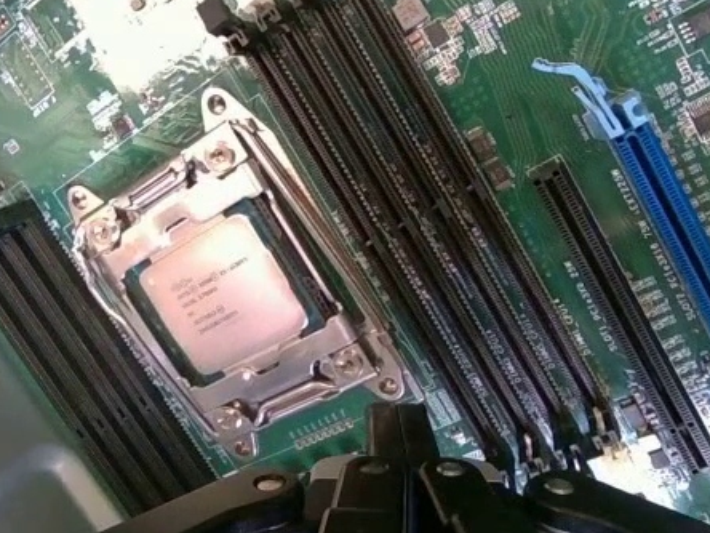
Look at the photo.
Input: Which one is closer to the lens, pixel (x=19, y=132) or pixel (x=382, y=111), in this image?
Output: pixel (x=382, y=111)
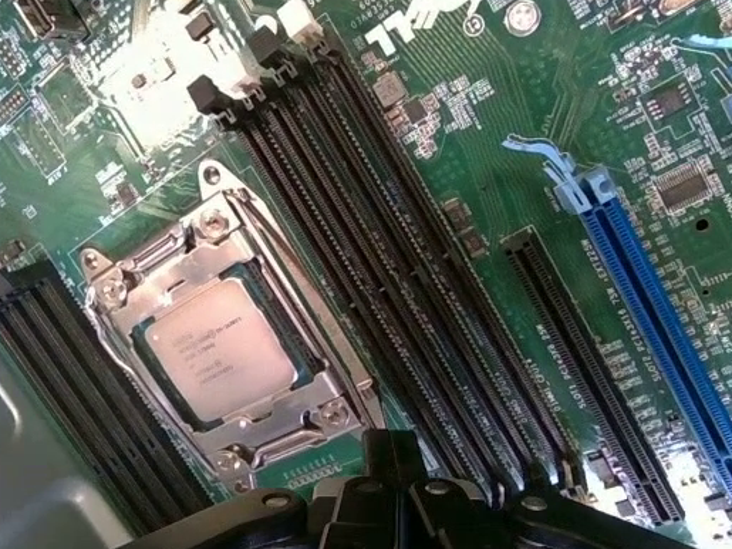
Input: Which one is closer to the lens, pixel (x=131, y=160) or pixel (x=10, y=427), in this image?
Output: pixel (x=131, y=160)
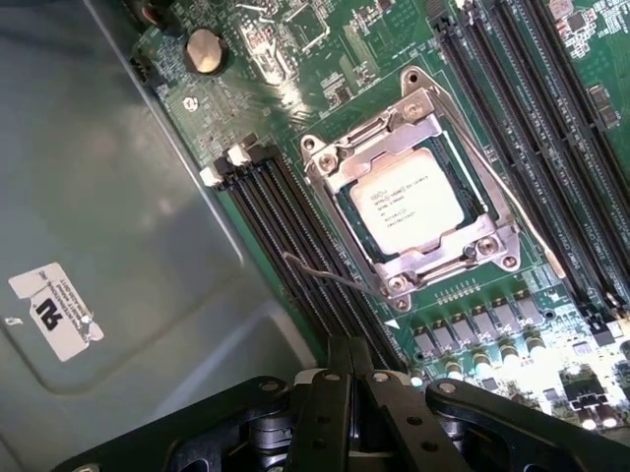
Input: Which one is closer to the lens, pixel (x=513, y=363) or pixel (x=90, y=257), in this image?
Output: pixel (x=90, y=257)
